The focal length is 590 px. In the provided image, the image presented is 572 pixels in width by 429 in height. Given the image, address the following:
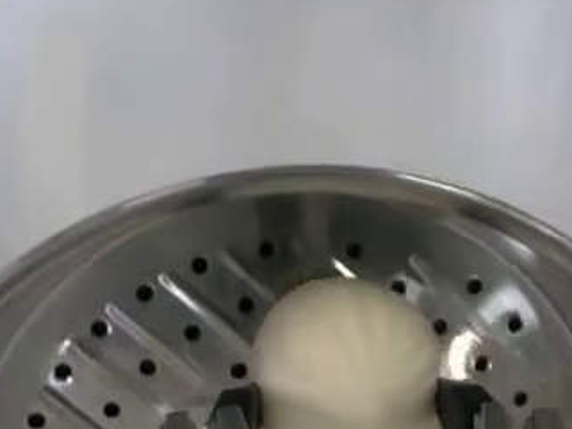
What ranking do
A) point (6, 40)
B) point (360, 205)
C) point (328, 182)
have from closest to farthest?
1. point (328, 182)
2. point (360, 205)
3. point (6, 40)

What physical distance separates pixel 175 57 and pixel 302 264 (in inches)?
7.72

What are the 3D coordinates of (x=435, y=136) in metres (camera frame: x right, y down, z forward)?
(0.100, -0.052, 0.390)

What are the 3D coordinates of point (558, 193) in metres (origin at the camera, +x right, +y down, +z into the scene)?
(0.188, -0.015, 0.395)

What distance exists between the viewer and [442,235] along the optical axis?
0.240m

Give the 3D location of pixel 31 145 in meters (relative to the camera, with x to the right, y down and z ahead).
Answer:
(-0.156, -0.042, 0.376)

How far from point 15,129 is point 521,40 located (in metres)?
0.330

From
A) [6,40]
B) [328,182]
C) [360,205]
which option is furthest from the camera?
[6,40]

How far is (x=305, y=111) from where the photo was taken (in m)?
0.385

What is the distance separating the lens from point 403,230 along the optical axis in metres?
0.241

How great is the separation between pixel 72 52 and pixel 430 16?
227 millimetres

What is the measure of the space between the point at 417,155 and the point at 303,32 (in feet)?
0.354

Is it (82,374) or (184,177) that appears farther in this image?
(184,177)

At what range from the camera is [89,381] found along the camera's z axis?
0.241m

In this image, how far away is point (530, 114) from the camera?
393 mm

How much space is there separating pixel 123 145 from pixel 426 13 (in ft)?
0.698

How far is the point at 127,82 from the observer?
0.378 m

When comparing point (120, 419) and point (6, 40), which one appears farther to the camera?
point (6, 40)

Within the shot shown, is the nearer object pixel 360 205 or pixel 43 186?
pixel 360 205

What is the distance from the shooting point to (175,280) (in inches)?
9.42

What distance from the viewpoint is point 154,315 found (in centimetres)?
24.0

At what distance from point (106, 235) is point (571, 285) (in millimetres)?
157

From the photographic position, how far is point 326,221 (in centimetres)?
24.0
